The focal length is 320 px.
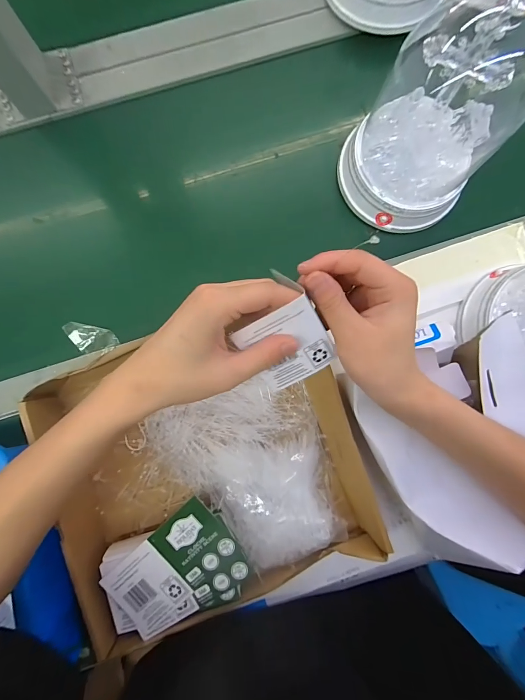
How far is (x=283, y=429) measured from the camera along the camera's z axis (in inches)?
14.15

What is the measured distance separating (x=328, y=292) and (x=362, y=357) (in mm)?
55

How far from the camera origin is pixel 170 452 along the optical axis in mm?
347

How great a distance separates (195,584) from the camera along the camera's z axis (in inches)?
12.27

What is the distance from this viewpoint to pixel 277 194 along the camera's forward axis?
45.8 cm

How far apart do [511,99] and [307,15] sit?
0.29 m

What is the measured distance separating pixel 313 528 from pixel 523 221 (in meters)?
0.44

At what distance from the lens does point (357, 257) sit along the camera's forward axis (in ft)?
0.73

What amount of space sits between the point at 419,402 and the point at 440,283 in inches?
8.76

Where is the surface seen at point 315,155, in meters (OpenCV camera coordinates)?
(0.068, -0.253, 0.409)

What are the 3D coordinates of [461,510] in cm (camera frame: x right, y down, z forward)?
(19.6, 15.9, 31.1)

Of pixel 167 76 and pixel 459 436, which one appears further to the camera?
pixel 167 76

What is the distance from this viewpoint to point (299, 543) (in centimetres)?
33.3

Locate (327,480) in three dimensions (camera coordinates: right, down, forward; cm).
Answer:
(7.5, 15.2, 36.5)

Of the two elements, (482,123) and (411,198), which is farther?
(411,198)

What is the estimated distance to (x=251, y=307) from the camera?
0.697 ft

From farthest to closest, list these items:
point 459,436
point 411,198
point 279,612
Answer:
1. point 279,612
2. point 411,198
3. point 459,436

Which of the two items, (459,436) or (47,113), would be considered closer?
(459,436)

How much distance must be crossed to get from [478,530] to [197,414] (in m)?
0.30

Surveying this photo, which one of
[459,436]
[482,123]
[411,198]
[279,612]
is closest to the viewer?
[459,436]

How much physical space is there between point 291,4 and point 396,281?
1.429ft

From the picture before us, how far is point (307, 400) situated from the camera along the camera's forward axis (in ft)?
1.20

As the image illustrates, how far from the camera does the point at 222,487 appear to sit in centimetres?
34.2
